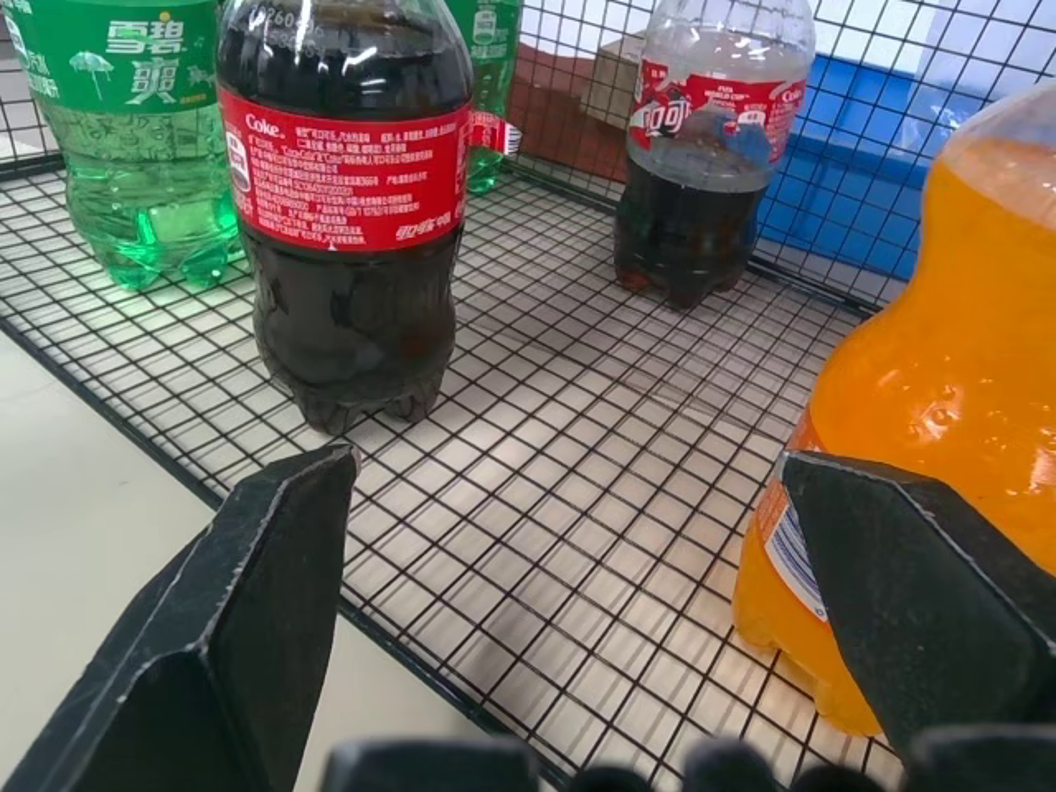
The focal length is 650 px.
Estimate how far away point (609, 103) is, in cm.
36.2
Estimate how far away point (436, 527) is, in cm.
18.7
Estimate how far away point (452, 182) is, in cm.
16.9
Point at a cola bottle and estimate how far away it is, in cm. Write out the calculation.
Pixel: (720, 86)
Edge pixels: (629, 130), (778, 161)
Size in the image = √((778 - 629)² + (161 - 130)²) = 152 px
Real size ≈ 5.9 cm
Distance = focal length · real size / size in the image = 650 · 5.9 / 152 = 25.2 cm
